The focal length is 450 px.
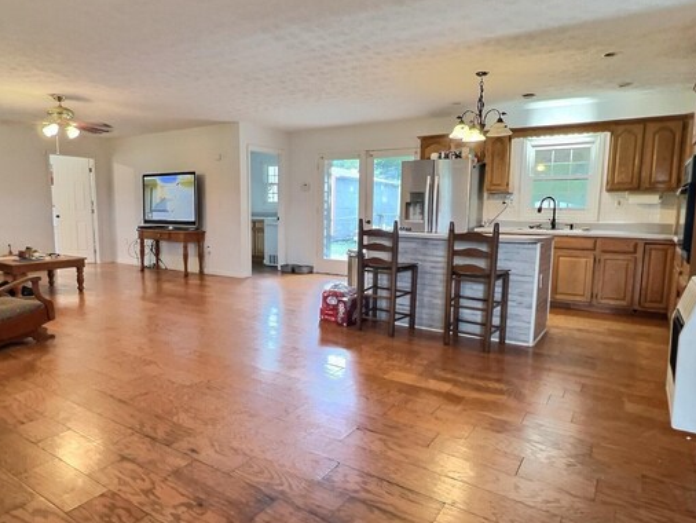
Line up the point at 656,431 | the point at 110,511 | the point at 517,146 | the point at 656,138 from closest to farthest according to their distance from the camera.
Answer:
the point at 110,511 → the point at 656,431 → the point at 656,138 → the point at 517,146

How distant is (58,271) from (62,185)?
2.08m

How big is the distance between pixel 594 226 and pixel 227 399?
506 centimetres

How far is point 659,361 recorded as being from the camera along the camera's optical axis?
3628 mm

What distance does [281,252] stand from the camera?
8294 mm

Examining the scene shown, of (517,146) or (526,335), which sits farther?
(517,146)

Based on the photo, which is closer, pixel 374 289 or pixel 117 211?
pixel 374 289

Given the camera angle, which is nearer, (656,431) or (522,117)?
(656,431)

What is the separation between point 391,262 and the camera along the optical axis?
4115 mm

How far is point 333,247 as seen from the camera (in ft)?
26.1

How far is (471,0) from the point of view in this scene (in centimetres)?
301

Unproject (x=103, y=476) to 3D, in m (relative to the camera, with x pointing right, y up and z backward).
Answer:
(-1.05, -0.93, -1.89)

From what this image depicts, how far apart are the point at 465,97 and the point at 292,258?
4144mm

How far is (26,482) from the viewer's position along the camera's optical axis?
1.84 metres

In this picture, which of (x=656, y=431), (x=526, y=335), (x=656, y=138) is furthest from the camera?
(x=656, y=138)

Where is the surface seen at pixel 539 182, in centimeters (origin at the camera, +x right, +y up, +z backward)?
(252, 104, -614)

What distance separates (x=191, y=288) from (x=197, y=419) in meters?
4.17

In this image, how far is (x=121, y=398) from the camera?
105 inches

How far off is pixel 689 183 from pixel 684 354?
2.64 metres

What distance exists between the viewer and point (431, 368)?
10.9 ft

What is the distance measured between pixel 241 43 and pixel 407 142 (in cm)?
379

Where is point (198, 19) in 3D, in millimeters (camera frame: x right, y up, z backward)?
(-1077, 1734, -3254)

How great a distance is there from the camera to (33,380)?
2.91 m
